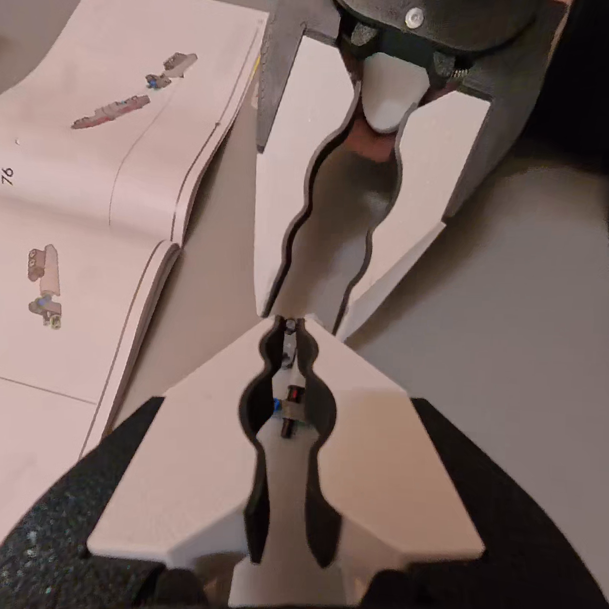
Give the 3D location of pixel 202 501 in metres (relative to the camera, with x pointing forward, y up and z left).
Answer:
(0.066, -0.035, 0.018)

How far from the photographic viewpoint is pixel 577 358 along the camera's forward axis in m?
0.209

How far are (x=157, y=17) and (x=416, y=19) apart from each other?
0.731ft

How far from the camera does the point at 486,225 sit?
0.243 m

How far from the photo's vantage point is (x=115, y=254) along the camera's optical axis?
19.8 centimetres

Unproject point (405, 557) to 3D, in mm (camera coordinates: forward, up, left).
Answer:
(59, -40, -16)

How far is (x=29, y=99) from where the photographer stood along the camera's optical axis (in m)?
0.247

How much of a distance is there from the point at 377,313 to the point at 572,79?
0.554 ft

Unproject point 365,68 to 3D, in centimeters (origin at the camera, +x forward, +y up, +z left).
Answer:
(17.7, 9.0, -2.3)

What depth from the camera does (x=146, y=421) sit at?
85mm

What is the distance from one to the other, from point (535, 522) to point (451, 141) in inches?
5.11

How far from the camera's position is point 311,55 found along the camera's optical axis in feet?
0.520

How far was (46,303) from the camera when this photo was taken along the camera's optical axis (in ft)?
0.614

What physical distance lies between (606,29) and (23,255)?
12.17 inches

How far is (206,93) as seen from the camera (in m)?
0.272

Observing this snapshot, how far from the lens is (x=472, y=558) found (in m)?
0.059
